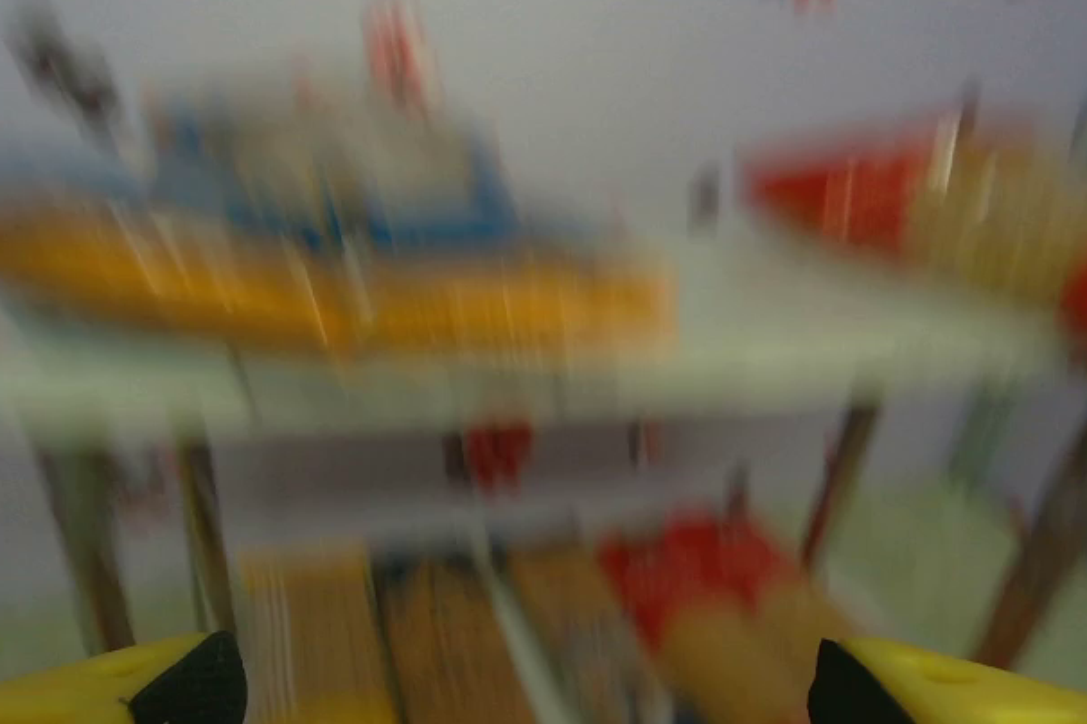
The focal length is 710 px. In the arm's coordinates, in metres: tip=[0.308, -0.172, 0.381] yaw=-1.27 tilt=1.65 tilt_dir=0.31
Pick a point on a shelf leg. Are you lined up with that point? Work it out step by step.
Shelf leg: pixel (1057, 541)
Where the gripper would land if it went straight down: below the picture
Error right in the picture ≈ 0.302 m
Error up in the picture ≈ 0.253 m
Picture right, in the arm's axes = (cos(yaw), sin(yaw)) = (cos(-1.27), sin(-1.27)) = (0.296, -0.955)
Picture up, in the arm's axes = (-sin(yaw), cos(yaw)) = (0.955, 0.296)
Move = error right × picture right + error up × picture up = 0.302 × (0.296, -0.955) + 0.253 × (0.955, 0.296) = (0.331, -0.214) m
Target = tip + move = (0.308, -0.172) + (0.331, -0.214) = (0.639, -0.386) m
Distance to move = √(0.331² + (-0.214)²) = 0.394 m
Lined up (within 0.02 m)? 0.394 ≥ 0.02, so no
